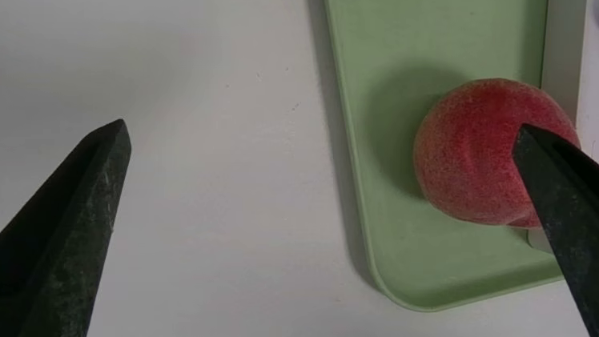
**Question:** Who's farther from the camera here, the surface at (141, 230) or the surface at (549, 218)?
**Answer:** The surface at (141, 230).

**Question:** Tell me the distance from the viewpoint to the surface at (419, 54). In centimetres, please.
**Answer:** 27.4 centimeters.

**Question:** What's the camera's distance to the surface at (75, 59) in centimetres?
**Answer:** 24.3 centimeters.

**Question:** What is the direct line distance between the surface at (549, 218) and the surface at (75, 59) in centimetres?
**Answer:** 21.7 centimeters.

**Question:** Tell me the distance from the viewpoint to the surface at (484, 300). In centimetres, please.
**Answer:** 29.4 centimeters.

**Question:** Find the distance between the surface at (492, 228) and the camera. In centimetres, please.
**Answer:** 28.9 centimeters.

